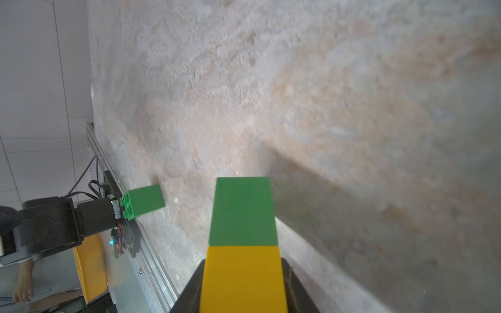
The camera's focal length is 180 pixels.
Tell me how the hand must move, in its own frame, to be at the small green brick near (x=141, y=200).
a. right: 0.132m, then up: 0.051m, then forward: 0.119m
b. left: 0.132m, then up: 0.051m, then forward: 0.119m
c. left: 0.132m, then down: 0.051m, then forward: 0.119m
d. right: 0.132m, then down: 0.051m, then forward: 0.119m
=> c.
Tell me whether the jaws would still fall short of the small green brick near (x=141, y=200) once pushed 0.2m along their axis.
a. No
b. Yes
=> a.
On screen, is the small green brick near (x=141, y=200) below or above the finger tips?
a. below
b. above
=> b.
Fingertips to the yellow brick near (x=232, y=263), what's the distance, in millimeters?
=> 14mm
